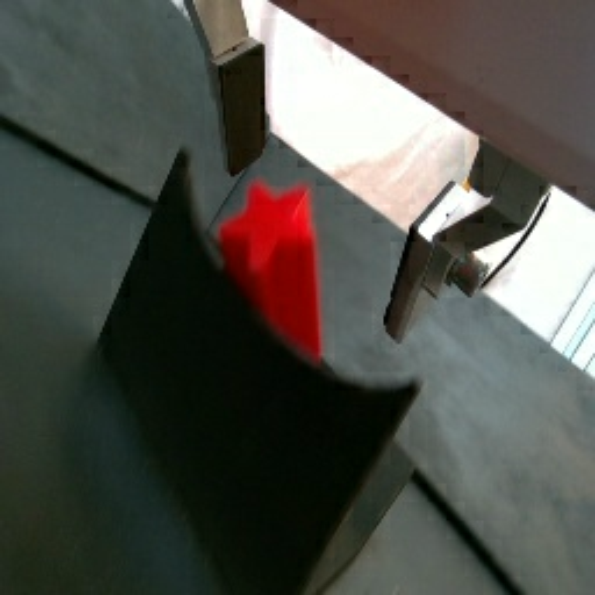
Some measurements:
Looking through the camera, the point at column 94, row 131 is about 33.6 centimeters away.
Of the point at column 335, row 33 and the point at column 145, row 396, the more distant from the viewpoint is the point at column 145, row 396.
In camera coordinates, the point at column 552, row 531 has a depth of 27.3 centimeters.
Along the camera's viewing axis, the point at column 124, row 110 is 36.6 centimeters out.
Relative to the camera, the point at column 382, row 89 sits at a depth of 59.1 centimeters.
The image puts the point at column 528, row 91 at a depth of 6.9 centimeters.
